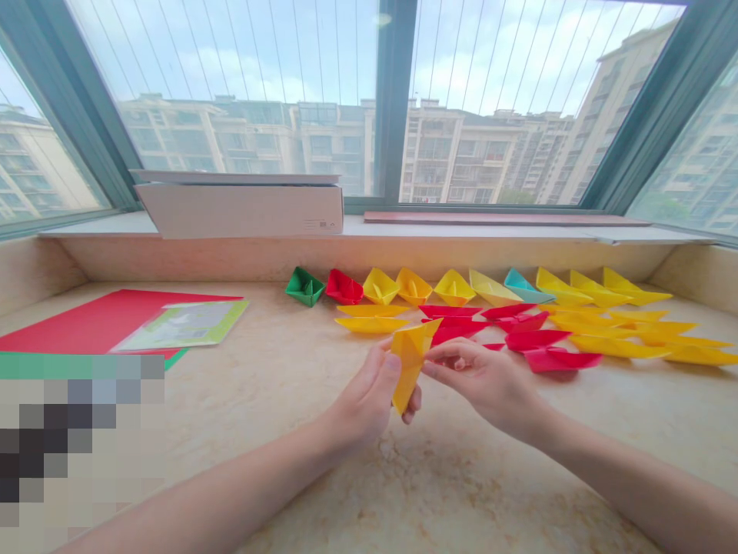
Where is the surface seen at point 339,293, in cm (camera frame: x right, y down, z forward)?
(-6.5, 4.8, 54.6)

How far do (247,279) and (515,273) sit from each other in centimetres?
68.3

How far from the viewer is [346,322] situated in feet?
1.442

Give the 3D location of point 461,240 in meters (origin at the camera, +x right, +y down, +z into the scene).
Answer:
(0.222, -0.116, 0.575)

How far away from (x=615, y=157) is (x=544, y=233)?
520mm

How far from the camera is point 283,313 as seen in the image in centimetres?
49.5

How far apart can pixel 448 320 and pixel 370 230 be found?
31.7cm

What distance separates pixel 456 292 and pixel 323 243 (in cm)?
33.5

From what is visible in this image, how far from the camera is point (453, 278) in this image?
58.3cm

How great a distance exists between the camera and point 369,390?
0.228 meters

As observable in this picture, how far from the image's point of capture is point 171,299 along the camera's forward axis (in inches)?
21.05

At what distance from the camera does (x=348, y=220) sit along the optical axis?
0.649 meters

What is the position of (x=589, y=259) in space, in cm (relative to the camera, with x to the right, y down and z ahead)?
(57.9, -6.0, 62.1)

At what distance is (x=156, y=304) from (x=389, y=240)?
524 mm

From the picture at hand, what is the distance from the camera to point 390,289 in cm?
55.2

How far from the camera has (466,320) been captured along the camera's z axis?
45.2 cm

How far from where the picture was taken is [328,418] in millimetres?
218
